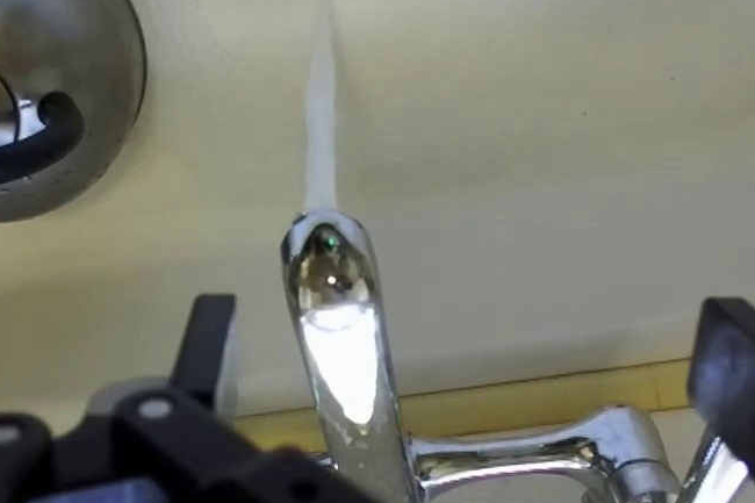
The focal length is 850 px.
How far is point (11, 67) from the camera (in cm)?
48.6
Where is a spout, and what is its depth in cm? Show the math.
Location: (330, 274)
Edges: (308, 376), (391, 358)
Apparent size = sqrt((391 - 308)^2 + (376 - 358)^2) = 85 px
Actual size ≈ 2.6 cm
Depth = focal length * actual size / apparent size = 850 * 2.6 / 85 = 26.0 cm
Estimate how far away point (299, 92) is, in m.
0.604
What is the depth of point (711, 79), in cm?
59.0
